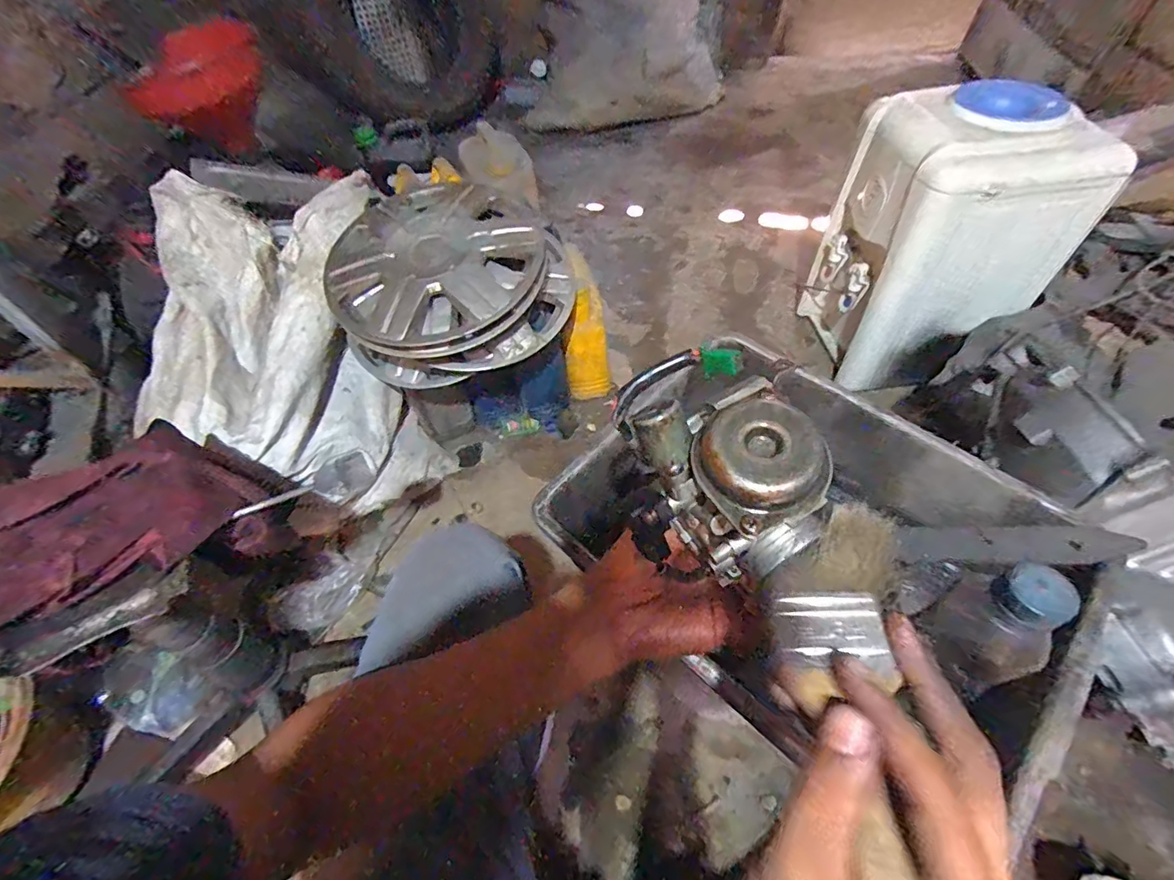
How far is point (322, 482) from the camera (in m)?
0.575
